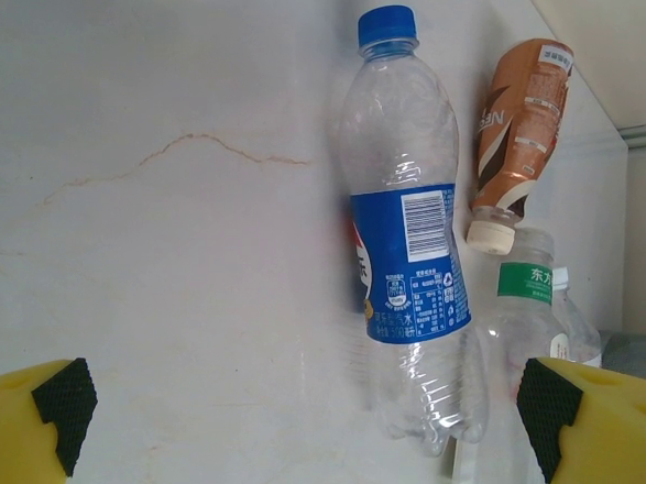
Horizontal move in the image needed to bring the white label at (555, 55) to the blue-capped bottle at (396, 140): left.
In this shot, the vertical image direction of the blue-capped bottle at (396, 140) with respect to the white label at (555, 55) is down.
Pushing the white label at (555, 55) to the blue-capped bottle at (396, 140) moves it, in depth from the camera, closer
